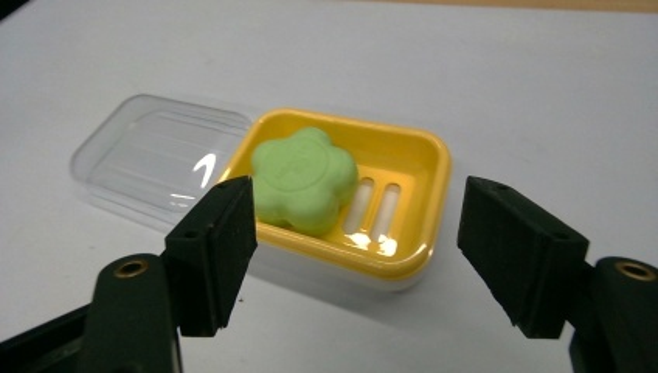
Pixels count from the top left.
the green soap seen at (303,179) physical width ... 62 mm
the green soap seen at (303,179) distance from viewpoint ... 184 mm
